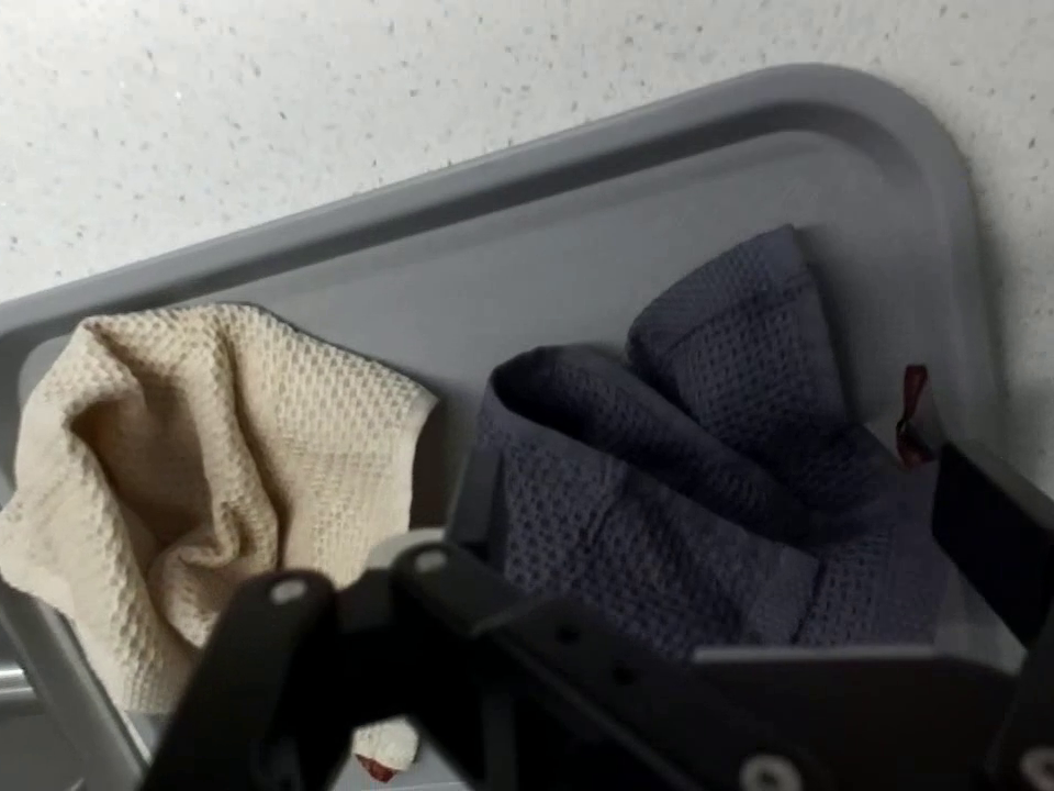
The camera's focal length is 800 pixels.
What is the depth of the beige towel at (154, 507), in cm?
32.8
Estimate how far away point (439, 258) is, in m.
0.298
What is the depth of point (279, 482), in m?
0.336
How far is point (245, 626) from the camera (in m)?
0.099
